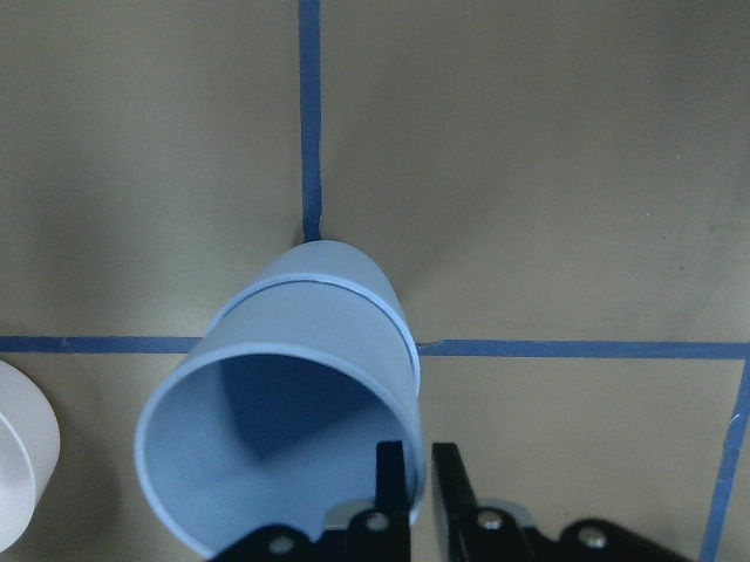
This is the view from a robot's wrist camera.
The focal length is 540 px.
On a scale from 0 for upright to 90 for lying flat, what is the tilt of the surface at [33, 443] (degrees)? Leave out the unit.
13
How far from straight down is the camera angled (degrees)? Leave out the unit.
16
